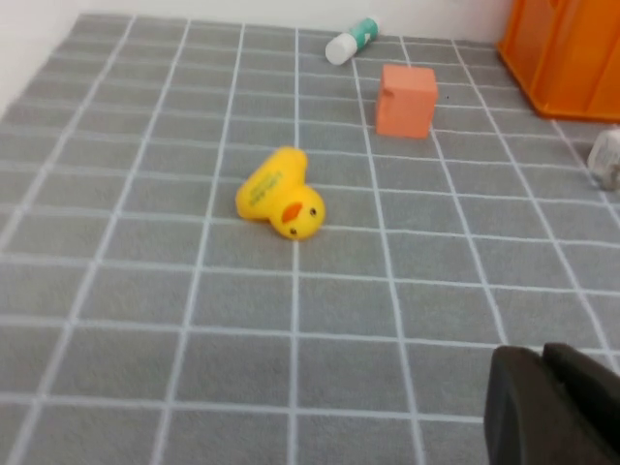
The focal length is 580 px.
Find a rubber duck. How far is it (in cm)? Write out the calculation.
Pixel: (274, 194)
Edge pixels: (257, 170), (318, 228)
Apparent size = sqrt((318 - 257)^2 + (228 - 170)^2) = 84 px
Physical size ≈ 4.4 cm
Depth = focal length * physical size / apparent size = 580 * 4.4 / 84 = 30.4 cm
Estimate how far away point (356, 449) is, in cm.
22.4
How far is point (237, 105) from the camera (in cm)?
43.4
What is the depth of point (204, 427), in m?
0.225
